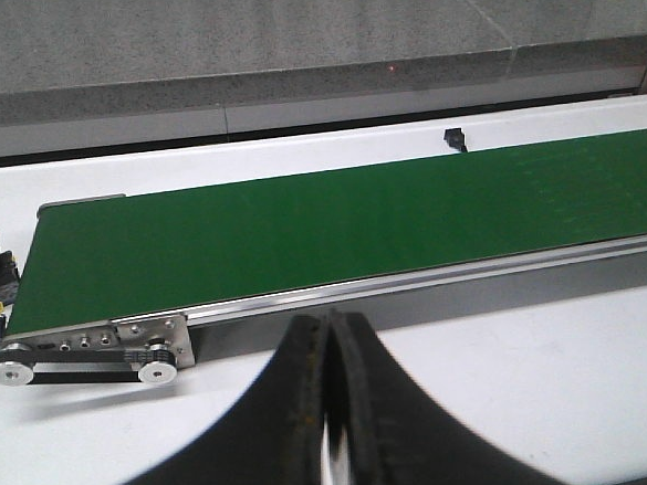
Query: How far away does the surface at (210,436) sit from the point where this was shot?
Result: The camera is 7.2 cm from the surface at (210,436).
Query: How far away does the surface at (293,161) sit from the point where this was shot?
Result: The camera is 66.5 cm from the surface at (293,161).
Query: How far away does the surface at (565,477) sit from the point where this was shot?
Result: The camera is 38.8 cm from the surface at (565,477).
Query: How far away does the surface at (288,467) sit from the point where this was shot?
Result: The camera is 6.5 cm from the surface at (288,467).
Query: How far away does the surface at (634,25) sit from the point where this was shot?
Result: The camera is 71.6 cm from the surface at (634,25).
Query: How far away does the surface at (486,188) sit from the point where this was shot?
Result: The camera is 50.9 cm from the surface at (486,188).
